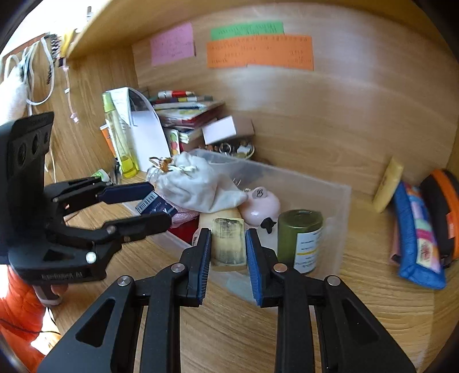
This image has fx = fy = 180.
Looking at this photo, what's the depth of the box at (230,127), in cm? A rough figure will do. 29 centimeters.
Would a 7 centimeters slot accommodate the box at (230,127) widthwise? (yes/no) yes
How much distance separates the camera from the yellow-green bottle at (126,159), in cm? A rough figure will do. Roughly 38 centimeters from the viewpoint.
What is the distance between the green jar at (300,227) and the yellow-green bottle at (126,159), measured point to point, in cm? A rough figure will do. Somewhere around 40 centimeters.
